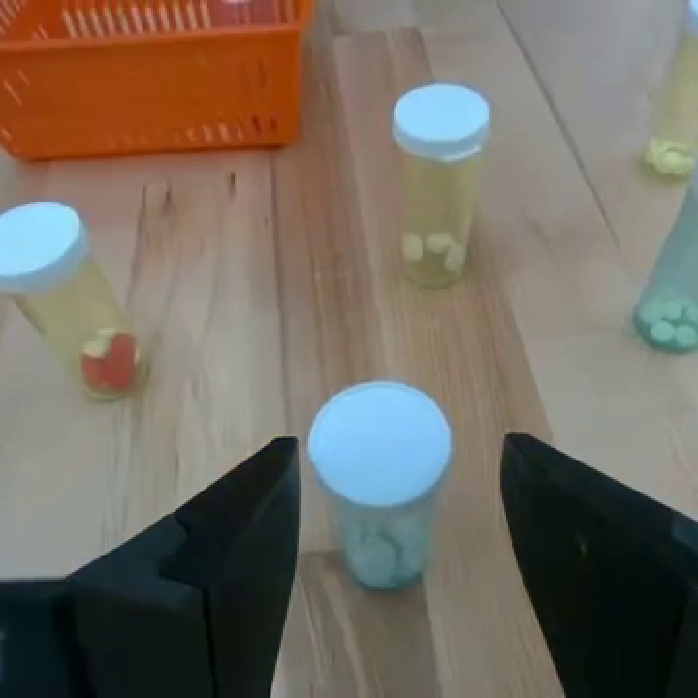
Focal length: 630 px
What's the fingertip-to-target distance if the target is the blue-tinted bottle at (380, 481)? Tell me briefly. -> Looks like 0.006m.
